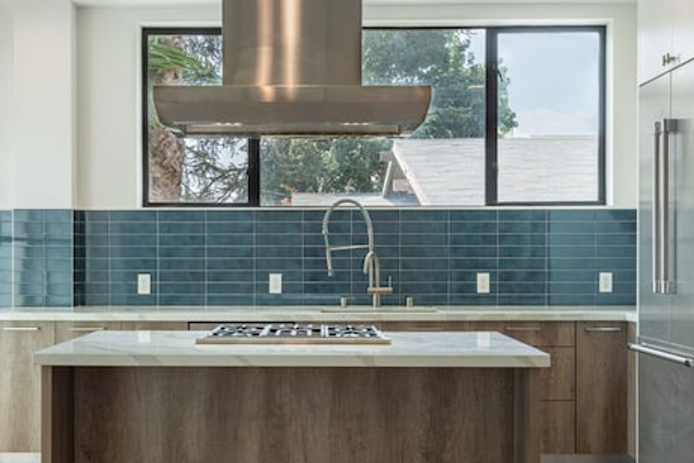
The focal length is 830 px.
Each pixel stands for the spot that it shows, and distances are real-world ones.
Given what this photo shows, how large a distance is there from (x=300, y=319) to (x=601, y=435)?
1.76 meters

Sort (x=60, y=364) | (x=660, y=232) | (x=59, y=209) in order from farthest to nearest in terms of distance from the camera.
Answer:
(x=59, y=209), (x=660, y=232), (x=60, y=364)

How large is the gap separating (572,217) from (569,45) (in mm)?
1070

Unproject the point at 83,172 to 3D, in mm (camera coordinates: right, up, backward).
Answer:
(-1617, 365, -5037)

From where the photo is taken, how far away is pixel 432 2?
507 centimetres

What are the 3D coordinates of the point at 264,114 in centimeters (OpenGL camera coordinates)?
(-29, 41, -292)

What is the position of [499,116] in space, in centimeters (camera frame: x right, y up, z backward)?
(93, 71, -519)

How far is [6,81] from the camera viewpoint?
16.5 feet

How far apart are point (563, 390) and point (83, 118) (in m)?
3.24

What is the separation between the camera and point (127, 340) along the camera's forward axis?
2.92m

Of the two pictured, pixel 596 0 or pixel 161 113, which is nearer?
pixel 161 113

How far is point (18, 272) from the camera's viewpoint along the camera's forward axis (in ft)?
16.0

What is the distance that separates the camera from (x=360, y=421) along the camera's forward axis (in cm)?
279

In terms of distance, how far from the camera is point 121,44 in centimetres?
506

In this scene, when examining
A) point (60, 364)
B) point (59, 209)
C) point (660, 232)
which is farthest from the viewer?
point (59, 209)

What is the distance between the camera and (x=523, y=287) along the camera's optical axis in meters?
5.09

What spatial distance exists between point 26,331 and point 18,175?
1013 millimetres

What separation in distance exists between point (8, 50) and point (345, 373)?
3.44 metres

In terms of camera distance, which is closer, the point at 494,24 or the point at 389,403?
the point at 389,403

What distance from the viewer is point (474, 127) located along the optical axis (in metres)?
5.20

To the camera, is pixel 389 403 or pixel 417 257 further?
pixel 417 257

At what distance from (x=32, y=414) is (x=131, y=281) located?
3.21ft

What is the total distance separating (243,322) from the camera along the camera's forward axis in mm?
4552
